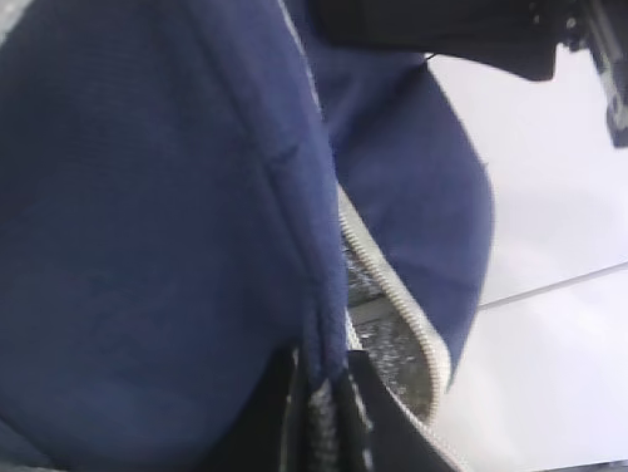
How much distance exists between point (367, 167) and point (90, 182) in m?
0.14

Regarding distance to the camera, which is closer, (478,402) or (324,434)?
(324,434)

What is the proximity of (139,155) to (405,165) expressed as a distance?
0.14 m

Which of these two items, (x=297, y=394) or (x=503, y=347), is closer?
(x=297, y=394)

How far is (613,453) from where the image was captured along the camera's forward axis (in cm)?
95.2

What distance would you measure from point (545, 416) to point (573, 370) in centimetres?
10.2

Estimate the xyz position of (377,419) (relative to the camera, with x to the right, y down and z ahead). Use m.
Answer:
(0.009, 0.026, 0.089)

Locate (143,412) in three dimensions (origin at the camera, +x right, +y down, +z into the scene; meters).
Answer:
(-0.037, 0.038, 0.135)

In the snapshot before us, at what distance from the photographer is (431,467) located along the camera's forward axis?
7.8 centimetres

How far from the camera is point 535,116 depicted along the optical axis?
70.5cm

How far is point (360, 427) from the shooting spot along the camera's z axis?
0.288 feet

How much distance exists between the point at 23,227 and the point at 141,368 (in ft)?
0.12

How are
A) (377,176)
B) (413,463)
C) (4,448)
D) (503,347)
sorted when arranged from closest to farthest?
(413,463) → (4,448) → (377,176) → (503,347)

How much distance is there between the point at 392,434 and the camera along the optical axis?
8.6 centimetres

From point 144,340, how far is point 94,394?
1.9 centimetres

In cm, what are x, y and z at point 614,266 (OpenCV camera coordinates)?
(39.0, 4.0, 80.9)

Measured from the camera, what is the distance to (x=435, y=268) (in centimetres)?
24.4

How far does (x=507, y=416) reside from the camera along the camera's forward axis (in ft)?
3.28

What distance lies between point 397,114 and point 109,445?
0.16 meters

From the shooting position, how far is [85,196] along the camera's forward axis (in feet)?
0.38

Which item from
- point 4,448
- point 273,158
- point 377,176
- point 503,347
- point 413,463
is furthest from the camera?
point 503,347

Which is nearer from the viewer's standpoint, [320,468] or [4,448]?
[320,468]

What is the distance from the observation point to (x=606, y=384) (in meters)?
0.90
